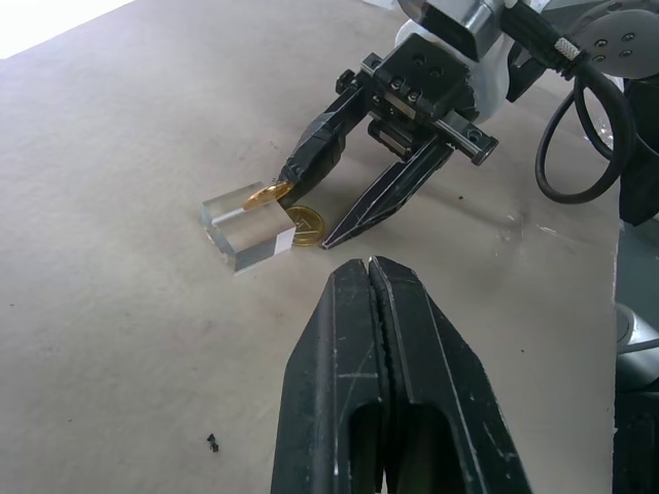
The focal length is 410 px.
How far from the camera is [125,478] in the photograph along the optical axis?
122 millimetres

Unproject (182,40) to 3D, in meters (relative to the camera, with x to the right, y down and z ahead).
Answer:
(-0.094, -0.132, 0.257)

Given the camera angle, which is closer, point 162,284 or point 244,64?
point 162,284

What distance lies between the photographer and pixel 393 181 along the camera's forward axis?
18.2 cm

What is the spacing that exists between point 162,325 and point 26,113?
0.13 metres

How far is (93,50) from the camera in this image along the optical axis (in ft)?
0.75

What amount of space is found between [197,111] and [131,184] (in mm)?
61

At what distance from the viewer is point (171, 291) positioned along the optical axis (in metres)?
0.16

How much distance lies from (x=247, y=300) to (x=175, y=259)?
0.04 meters

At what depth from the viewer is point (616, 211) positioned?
251 millimetres

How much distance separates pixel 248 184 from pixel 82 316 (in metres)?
0.09

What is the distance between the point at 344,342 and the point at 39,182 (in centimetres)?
17.4

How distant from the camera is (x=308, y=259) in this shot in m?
0.18

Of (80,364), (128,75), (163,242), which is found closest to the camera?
(80,364)

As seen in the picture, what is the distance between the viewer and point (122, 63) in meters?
0.23

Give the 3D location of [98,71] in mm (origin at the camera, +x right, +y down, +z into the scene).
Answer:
(-127, -97, 221)

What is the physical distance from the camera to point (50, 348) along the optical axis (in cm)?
13.8

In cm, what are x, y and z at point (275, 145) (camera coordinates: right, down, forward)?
(-2.9, -5.5, 22.0)

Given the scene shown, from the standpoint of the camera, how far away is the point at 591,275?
0.22 meters

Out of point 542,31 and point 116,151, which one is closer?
point 542,31

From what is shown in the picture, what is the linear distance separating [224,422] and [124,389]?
3.6 centimetres

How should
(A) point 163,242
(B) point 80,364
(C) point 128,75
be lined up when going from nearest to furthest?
(B) point 80,364 < (A) point 163,242 < (C) point 128,75
